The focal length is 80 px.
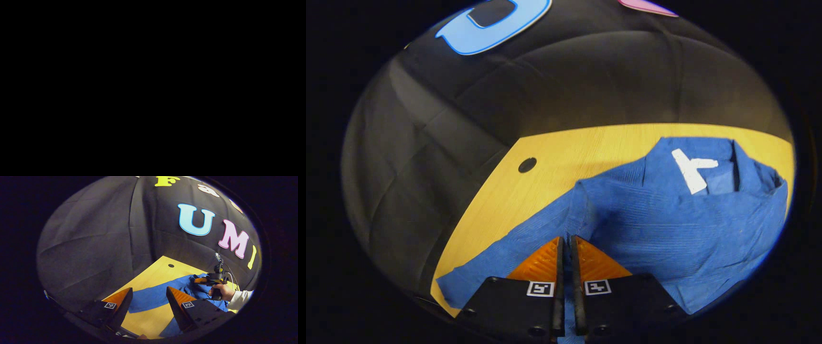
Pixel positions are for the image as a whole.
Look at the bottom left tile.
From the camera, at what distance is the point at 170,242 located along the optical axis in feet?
2.298

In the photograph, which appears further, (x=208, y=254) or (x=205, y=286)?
(x=208, y=254)

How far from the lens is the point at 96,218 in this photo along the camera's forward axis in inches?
16.50

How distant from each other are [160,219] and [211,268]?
0.751 metres

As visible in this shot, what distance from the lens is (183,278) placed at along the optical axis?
0.458m

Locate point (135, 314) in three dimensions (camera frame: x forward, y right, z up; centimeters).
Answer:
(23.0, -5.5, -25.8)

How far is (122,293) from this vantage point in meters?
0.115

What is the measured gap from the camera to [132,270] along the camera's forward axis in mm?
971

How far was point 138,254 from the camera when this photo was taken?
2.958 ft

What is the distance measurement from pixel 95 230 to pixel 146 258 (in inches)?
27.82

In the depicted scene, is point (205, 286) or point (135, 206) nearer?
point (205, 286)

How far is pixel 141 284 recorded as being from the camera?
407 millimetres

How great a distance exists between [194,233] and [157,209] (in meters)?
0.426

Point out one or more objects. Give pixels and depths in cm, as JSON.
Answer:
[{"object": "bunched garment", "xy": [186, 283], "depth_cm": 41.8}, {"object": "black cloth wall", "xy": [92, 246], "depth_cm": 49.3}]

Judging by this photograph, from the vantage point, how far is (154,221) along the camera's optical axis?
0.666 meters

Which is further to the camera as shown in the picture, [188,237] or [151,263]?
[151,263]

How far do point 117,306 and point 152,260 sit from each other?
938 millimetres

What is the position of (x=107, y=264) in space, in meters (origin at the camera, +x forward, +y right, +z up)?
(0.666, -0.409, -0.048)
